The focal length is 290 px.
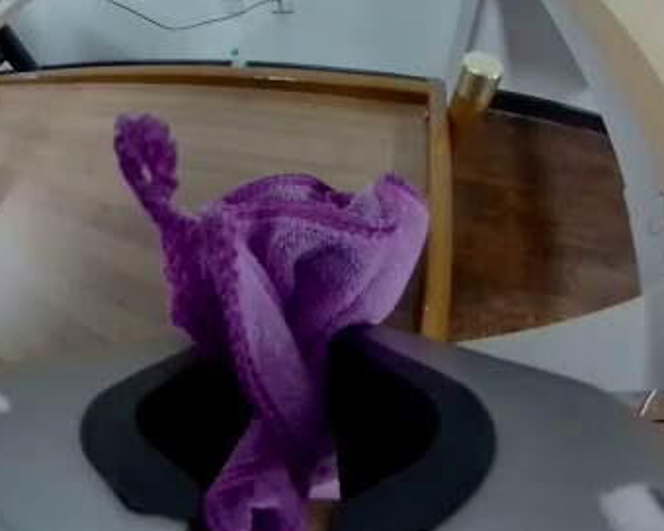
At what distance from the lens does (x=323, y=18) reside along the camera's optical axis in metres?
0.739

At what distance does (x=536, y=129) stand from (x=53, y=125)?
133.9 cm

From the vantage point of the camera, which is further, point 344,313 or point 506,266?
point 506,266

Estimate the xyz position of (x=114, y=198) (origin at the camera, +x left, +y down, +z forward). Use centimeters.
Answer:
(15.1, -3.9, 16.9)

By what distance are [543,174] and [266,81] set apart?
105.3 cm

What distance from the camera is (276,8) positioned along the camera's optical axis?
72.1cm

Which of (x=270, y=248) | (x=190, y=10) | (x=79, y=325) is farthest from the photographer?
(x=190, y=10)

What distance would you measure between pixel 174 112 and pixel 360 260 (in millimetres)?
199

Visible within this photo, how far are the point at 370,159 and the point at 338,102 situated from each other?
0.053 metres

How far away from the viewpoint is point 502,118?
0.943 metres

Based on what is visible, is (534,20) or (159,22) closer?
(534,20)

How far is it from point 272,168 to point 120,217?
10.8cm

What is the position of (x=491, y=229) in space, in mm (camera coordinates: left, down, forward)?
(-477, -88, 836)

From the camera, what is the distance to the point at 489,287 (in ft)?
2.602

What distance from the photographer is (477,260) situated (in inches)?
32.07

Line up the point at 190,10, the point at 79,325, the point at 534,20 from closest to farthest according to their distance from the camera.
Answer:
the point at 79,325 < the point at 534,20 < the point at 190,10

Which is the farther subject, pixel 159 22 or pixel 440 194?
pixel 159 22

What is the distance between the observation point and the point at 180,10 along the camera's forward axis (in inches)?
29.57

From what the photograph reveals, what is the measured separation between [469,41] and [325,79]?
89.2 centimetres

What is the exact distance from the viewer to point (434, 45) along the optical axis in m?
0.764

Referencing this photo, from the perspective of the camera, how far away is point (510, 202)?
85.5 cm

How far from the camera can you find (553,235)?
818 mm

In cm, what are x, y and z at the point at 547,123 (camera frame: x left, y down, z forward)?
(-86.1, -48.8, 92.6)
